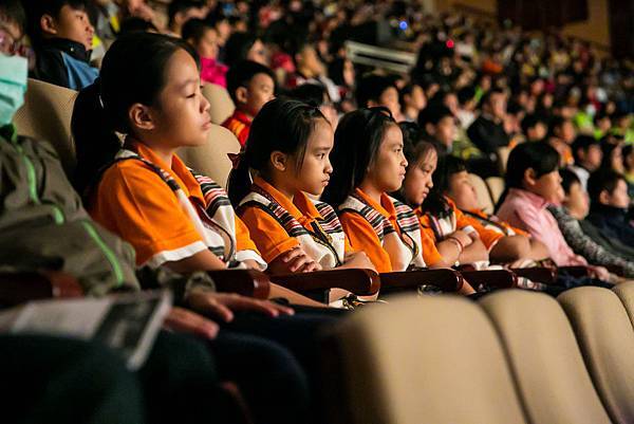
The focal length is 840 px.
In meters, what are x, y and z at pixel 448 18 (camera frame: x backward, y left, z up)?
(-11.48, -1.81, 2.66)

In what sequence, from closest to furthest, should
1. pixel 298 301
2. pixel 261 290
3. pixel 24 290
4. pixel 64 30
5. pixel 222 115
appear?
pixel 24 290, pixel 261 290, pixel 298 301, pixel 64 30, pixel 222 115

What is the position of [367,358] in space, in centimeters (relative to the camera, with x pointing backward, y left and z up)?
(-95, -6, -17)

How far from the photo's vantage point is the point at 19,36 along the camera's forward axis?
1818mm

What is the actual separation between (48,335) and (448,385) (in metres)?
0.52

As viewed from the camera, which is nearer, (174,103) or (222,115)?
(174,103)

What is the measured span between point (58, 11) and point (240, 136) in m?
0.71

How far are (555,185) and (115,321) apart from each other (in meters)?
2.79

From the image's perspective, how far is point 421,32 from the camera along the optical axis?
9344mm

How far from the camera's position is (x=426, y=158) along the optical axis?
103 inches

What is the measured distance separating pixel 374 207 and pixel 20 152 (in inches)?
47.0

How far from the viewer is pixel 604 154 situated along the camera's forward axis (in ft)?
17.6

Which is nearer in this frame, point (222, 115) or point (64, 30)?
point (64, 30)

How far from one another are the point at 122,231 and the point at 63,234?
0.90 feet

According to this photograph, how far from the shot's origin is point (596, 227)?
394 centimetres

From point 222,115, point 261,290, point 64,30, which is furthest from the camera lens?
point 222,115

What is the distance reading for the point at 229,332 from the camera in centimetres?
111

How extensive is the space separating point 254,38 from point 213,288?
305 cm

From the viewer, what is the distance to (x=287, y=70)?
515 cm

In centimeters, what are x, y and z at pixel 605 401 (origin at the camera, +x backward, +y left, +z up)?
(-152, -52, -34)

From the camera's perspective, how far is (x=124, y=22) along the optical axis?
355 centimetres

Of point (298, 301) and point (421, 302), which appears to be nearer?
point (421, 302)

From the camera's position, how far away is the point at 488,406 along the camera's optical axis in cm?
114
